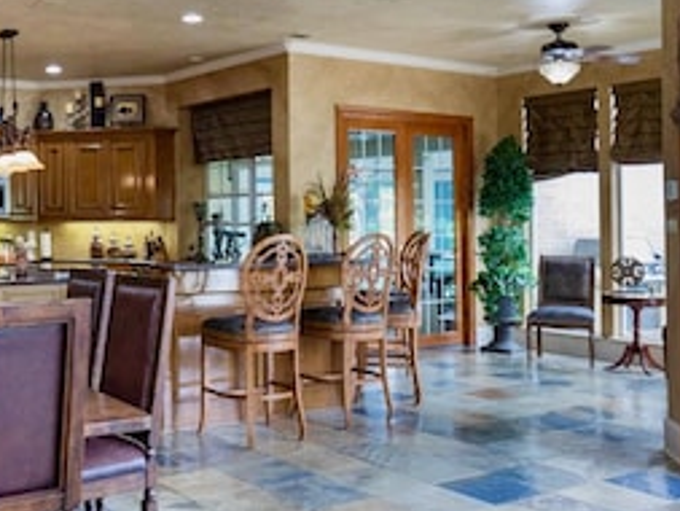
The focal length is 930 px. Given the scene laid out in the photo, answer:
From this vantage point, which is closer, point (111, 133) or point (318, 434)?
point (318, 434)

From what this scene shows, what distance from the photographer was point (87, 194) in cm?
909

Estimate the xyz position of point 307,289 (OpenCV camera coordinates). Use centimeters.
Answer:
(-23, 21, 612)

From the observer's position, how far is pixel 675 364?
17.1 ft

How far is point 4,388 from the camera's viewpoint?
226cm

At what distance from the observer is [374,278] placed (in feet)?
19.9

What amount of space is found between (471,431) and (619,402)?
4.99ft

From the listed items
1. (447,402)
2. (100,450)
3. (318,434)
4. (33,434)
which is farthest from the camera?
(447,402)

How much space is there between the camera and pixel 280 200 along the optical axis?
799 centimetres

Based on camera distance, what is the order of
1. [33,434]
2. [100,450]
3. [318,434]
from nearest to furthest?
[33,434], [100,450], [318,434]

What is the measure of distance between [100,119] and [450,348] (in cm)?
409

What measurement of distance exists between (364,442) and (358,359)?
1.33 metres

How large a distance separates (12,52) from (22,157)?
208 cm

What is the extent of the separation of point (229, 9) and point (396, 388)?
3011 mm

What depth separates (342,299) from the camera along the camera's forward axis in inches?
234

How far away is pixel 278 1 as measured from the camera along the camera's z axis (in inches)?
247

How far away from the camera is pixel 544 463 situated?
512 centimetres

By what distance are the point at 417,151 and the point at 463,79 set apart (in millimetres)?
899

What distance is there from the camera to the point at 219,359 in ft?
19.1

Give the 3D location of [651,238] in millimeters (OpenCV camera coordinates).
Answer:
(2611, -174, 8580)

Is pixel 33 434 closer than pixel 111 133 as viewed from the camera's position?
Yes

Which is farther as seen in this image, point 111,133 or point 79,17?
point 111,133

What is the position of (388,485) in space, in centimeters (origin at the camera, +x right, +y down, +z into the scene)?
(20, 108, 458)
